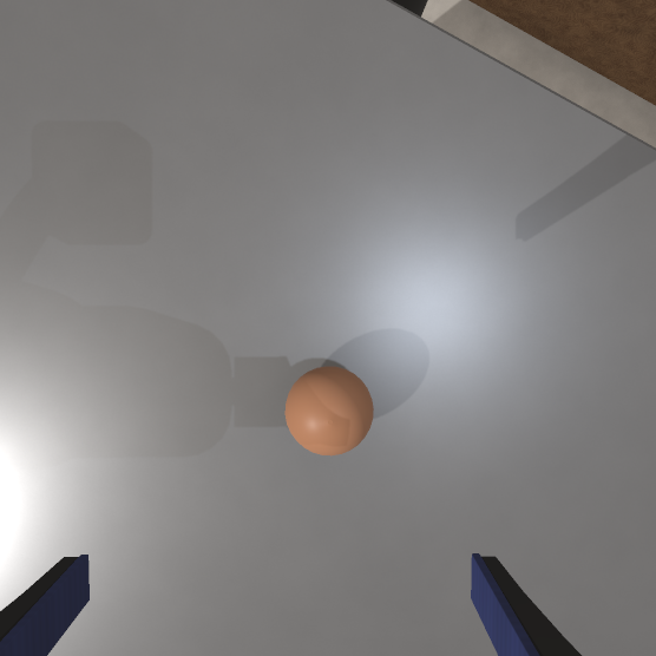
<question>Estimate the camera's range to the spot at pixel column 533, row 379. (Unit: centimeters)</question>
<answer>27.9cm.</answer>
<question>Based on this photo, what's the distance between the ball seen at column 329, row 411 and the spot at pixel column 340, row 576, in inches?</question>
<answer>4.0in.</answer>
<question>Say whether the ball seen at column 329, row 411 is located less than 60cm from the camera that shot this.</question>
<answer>Yep.</answer>
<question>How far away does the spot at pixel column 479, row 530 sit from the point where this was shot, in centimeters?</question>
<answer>28.6cm.</answer>
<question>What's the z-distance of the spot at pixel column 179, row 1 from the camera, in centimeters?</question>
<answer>25.7cm.</answer>
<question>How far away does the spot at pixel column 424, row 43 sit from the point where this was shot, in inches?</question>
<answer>10.3in.</answer>
